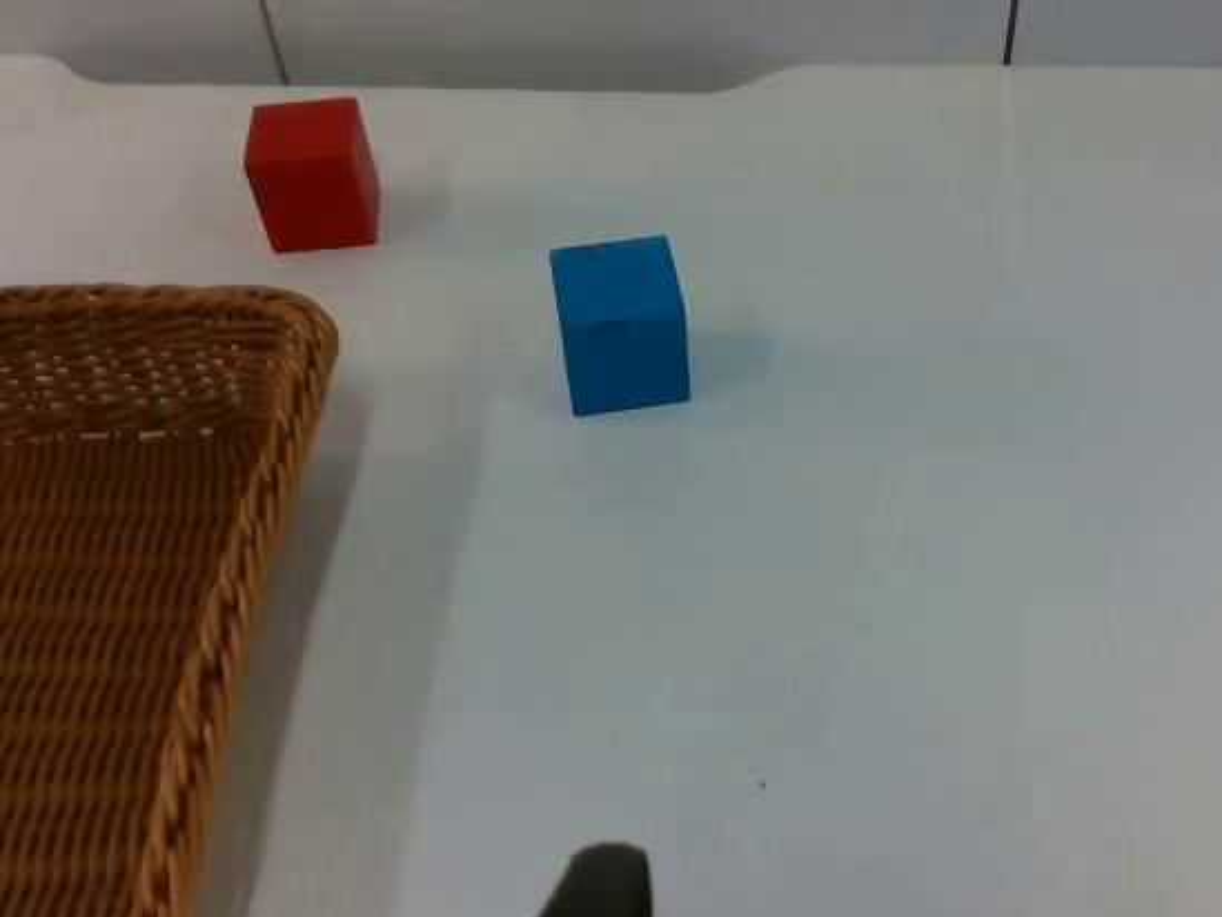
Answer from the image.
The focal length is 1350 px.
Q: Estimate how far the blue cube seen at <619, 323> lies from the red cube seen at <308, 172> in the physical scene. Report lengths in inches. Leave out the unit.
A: 7.4
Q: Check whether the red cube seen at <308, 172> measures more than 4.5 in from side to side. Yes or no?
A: no
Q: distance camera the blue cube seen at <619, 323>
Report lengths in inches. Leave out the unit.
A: 20.7
